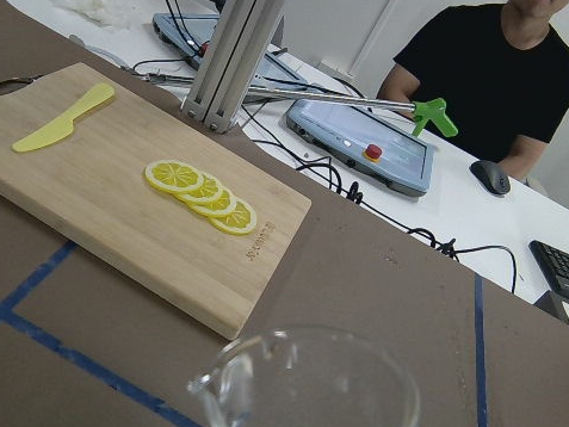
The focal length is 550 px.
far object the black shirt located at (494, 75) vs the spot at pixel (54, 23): the black shirt located at (494, 75)
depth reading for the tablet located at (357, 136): 107.4 centimeters
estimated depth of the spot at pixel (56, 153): 51.2 centimeters
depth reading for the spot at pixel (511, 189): 130.1 centimeters
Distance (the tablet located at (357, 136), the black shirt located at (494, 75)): 70.7 centimeters
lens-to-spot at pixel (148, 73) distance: 90.2 centimeters
